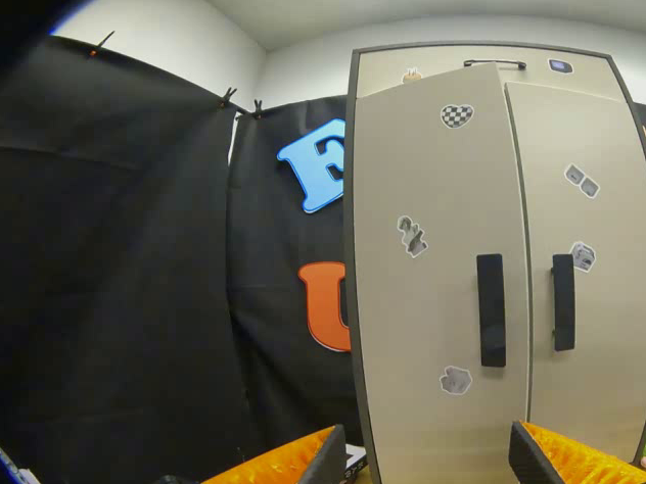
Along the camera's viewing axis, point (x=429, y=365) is 360 millimeters out.
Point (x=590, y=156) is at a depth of 321 millimeters.
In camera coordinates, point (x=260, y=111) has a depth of 1207 millimeters.
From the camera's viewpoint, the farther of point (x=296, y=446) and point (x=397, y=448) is point (x=397, y=448).
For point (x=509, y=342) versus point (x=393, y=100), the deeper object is point (x=393, y=100).
